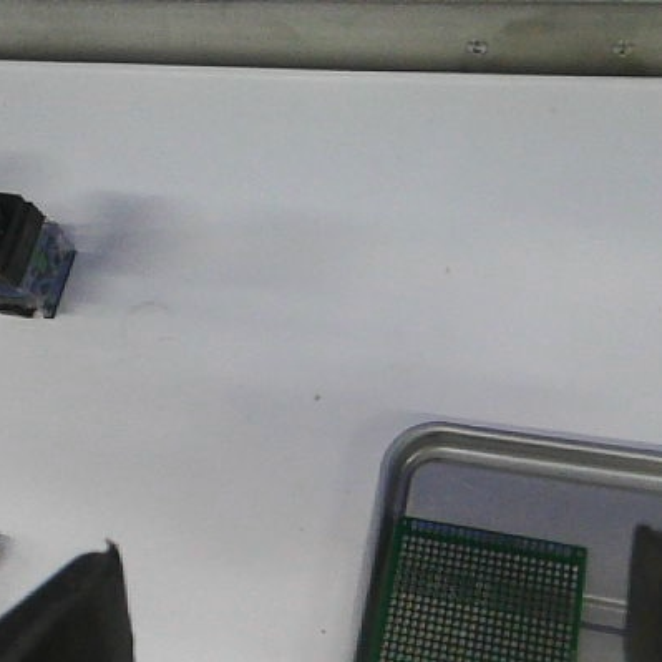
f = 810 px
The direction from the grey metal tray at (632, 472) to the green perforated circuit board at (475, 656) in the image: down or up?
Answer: down
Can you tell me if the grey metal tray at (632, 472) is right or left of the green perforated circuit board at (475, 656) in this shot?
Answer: right
